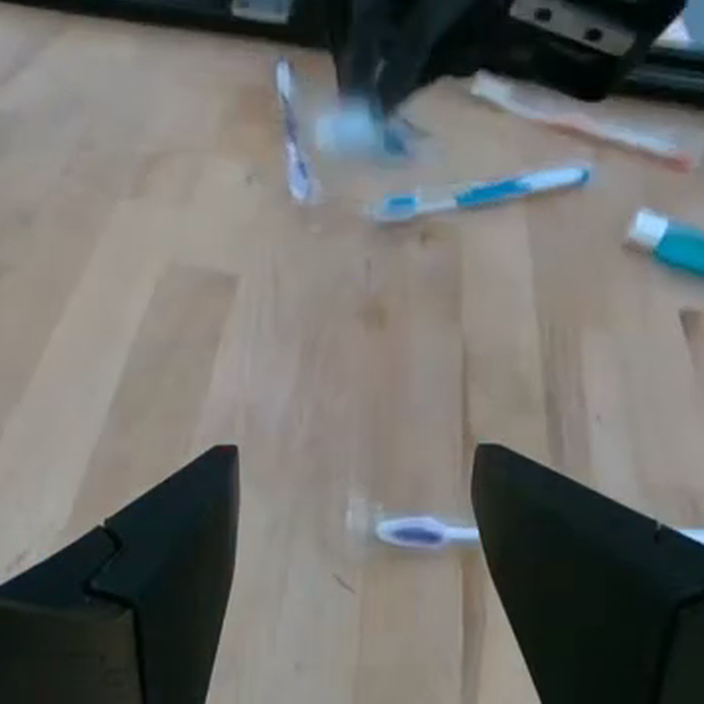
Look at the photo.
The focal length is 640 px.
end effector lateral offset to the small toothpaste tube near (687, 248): right: 252 millimetres
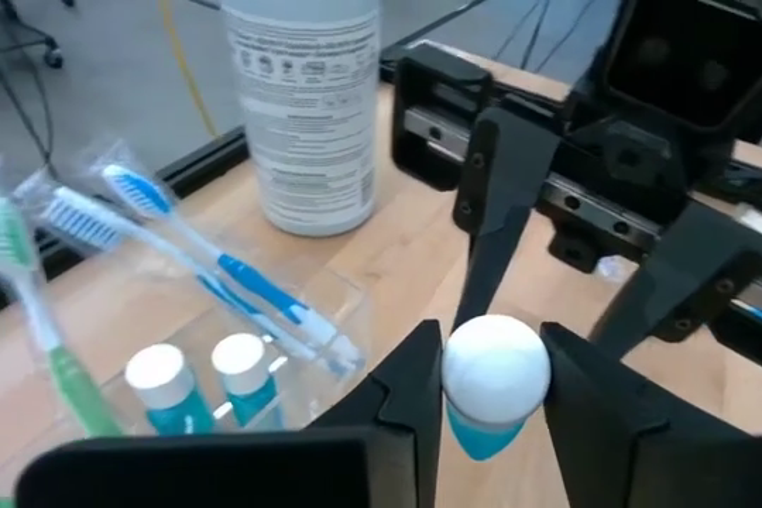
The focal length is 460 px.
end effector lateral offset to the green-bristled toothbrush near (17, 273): left: 178 millimetres
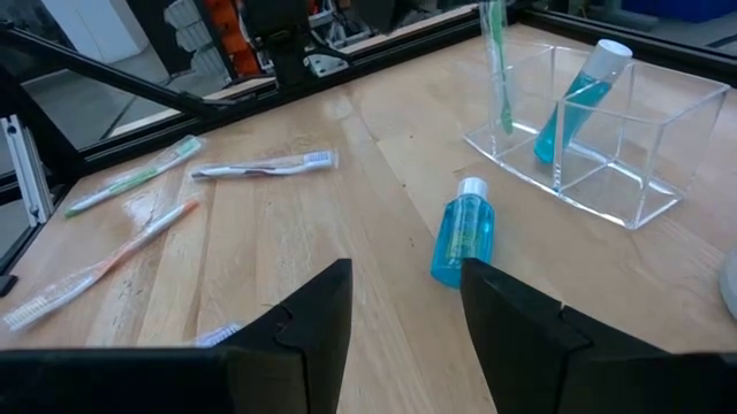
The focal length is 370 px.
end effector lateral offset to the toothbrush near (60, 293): left: 287 millimetres
